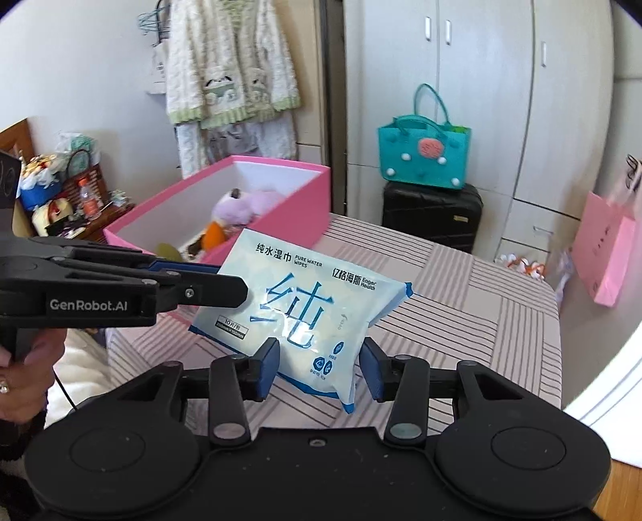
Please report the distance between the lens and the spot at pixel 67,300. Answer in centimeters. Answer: Approximately 8.3 cm.
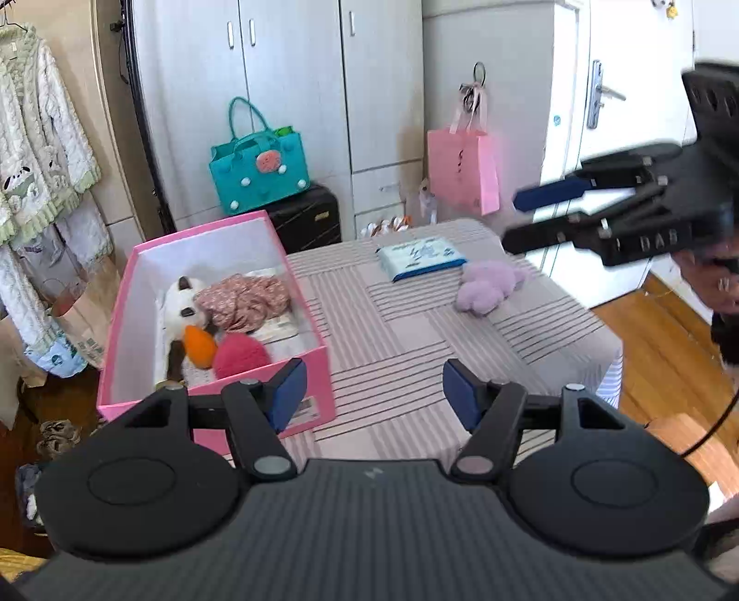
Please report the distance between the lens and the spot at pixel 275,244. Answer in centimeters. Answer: Approximately 39.8 cm.
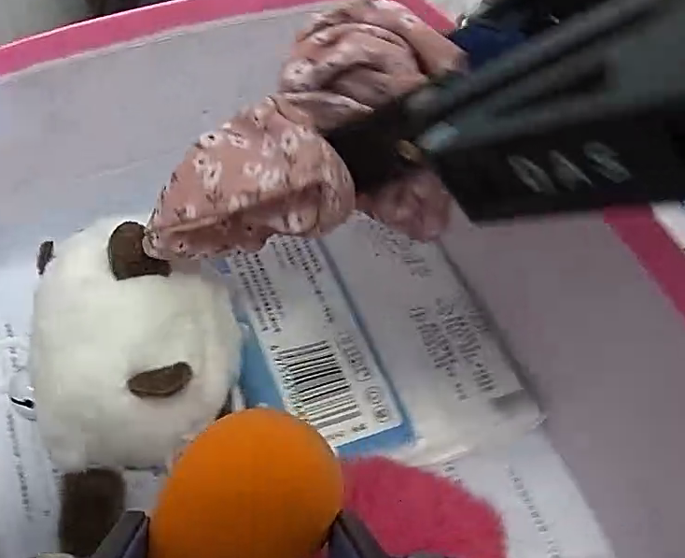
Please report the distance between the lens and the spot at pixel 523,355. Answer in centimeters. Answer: Approximately 25.0 cm.
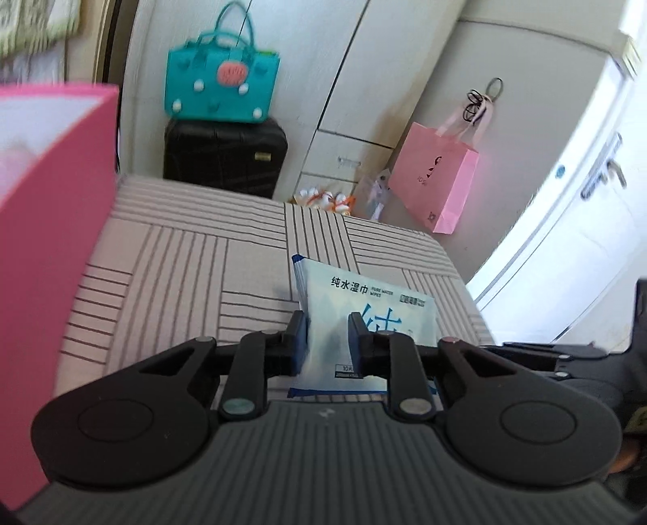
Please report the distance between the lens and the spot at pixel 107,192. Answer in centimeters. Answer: Approximately 20.7 cm.
